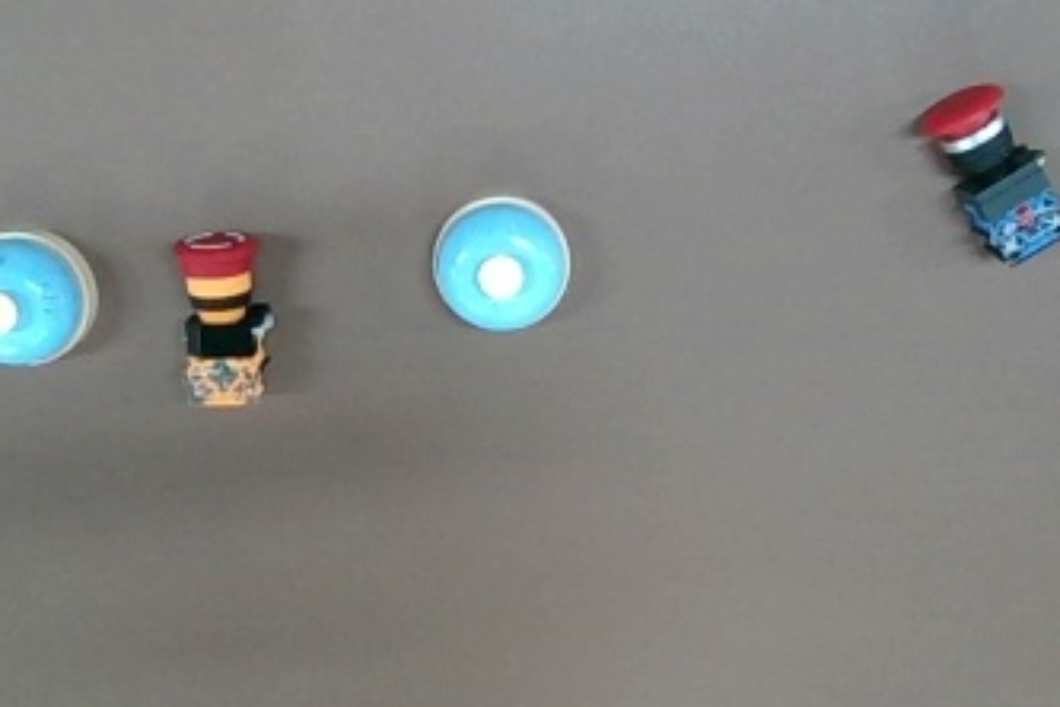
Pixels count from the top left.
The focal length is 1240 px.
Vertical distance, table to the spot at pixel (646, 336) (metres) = 0.000
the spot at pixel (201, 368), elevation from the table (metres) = 0.027
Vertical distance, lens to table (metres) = 0.579
